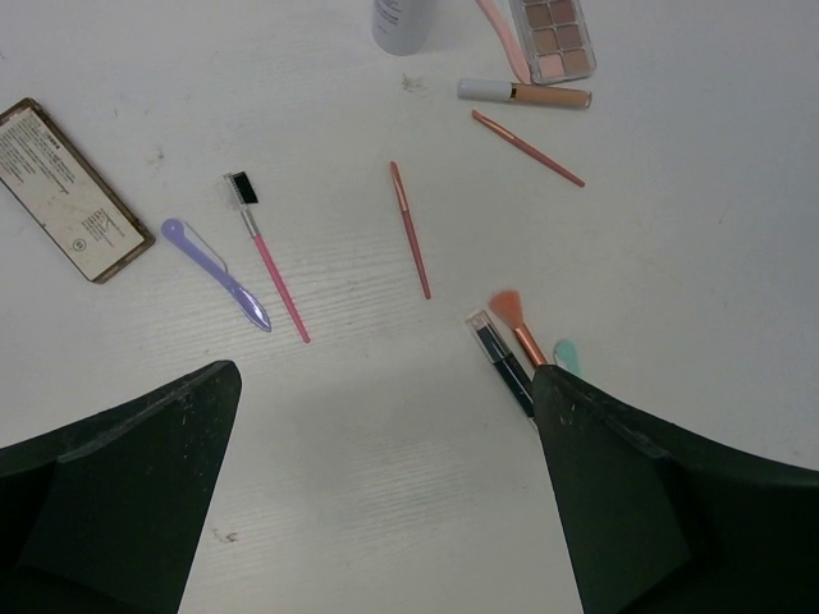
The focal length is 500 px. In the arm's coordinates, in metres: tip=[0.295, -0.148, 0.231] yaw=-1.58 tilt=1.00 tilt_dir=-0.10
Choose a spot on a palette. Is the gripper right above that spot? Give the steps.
Palette: at (553, 35)
Where the gripper would land: (355, 370)
Gap right in the picture ≈ 0.150 m
Gap up in the picture ≈ 0.263 m
Picture right, in the arm's axes = (cos(yaw), sin(yaw)) = (cos(-1.58), sin(-1.58)) = (-0.009, -1.000)
Picture up, in the arm's axes = (-sin(yaw), cos(yaw)) = (1.000, -0.009)
Move = gap right × picture right + gap up × picture up = 0.150 × (-0.009, -1.000) + 0.263 × (1.000, -0.009) = (0.262, -0.152) m
Target = tip + move = (0.295, -0.148) + (0.262, -0.152) = (0.557, -0.300) m
Length of the move = √(0.262² + (-0.152)²) = 0.303 m
Lined up (within 0.02 m)? 0.303 ≥ 0.02, so no
